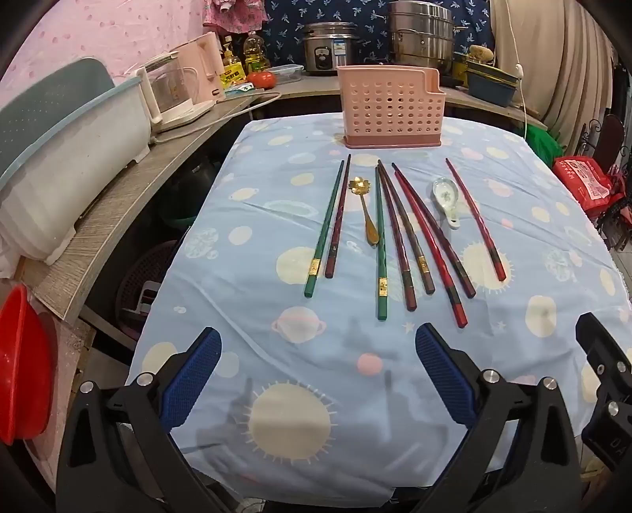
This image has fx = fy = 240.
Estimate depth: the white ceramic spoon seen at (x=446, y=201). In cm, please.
27.7

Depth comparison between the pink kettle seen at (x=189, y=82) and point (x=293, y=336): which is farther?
pink kettle seen at (x=189, y=82)

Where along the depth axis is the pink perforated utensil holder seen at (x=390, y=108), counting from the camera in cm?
33.6

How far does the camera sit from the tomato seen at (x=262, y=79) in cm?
70.7

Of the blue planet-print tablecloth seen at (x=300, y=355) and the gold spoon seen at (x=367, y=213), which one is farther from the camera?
gold spoon

